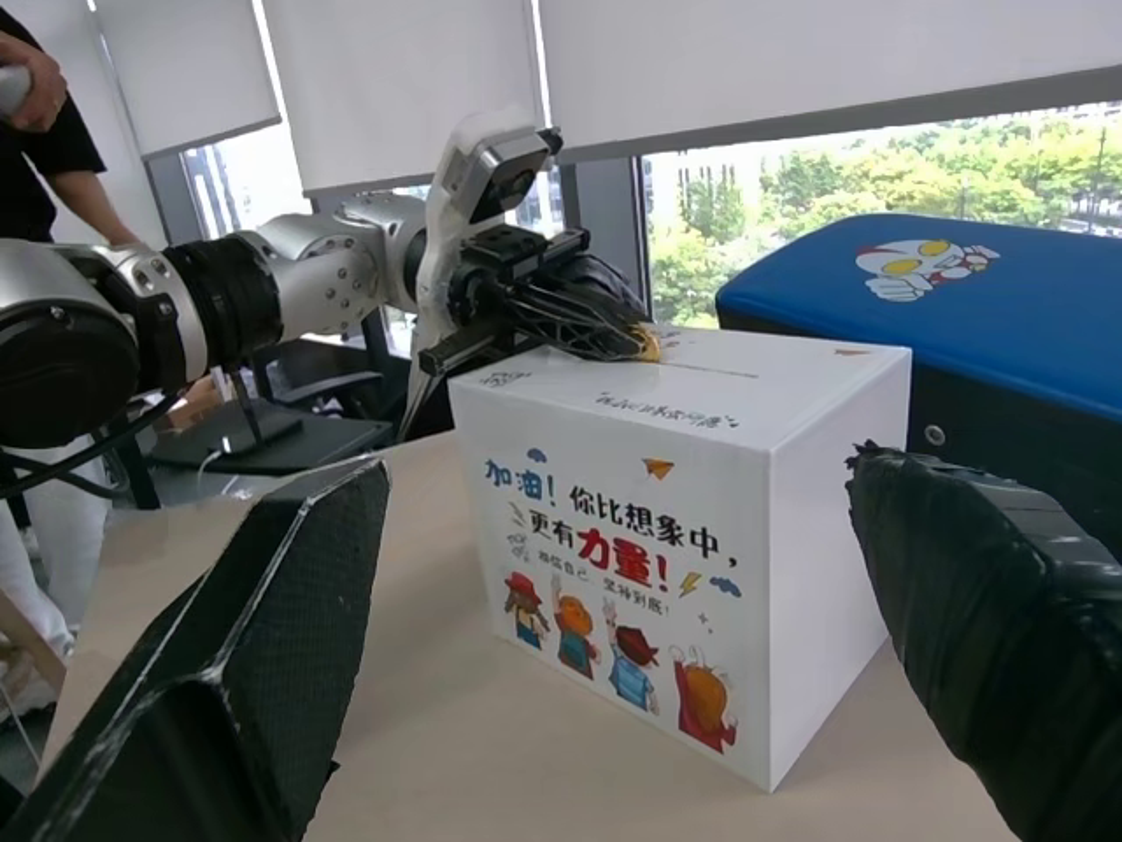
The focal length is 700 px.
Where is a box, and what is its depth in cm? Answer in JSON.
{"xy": [672, 556], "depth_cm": 25.5}
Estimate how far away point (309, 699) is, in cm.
7.3
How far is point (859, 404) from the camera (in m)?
0.26
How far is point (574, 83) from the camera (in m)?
0.99
